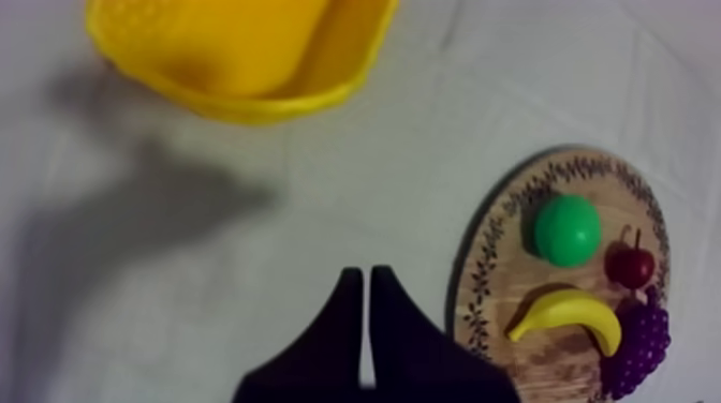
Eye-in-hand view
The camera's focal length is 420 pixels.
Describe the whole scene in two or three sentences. A dark two-fingered gripper points into view over a pale surface with a shadow cast on the left. On the right, an oval wooden board with a dark leafy border holds a green ball-like item, a small red fruit and a yellow banana, with a purple bunch of grapes at its edge. Part of a yellow container is visible at the top left.
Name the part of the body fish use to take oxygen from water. Their gills
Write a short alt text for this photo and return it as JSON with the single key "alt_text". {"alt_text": "Dark gripper fingers above a pale surface, with toy-like fruit on an oval wooden board and a yellow container nearby"}
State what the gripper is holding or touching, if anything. Nothing
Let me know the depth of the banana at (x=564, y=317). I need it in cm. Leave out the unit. 36.0
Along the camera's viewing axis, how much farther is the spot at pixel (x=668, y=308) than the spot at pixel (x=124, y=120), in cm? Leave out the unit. 13.0
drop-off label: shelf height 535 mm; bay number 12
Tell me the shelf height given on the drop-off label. The shelf height on the label is 535 mm.
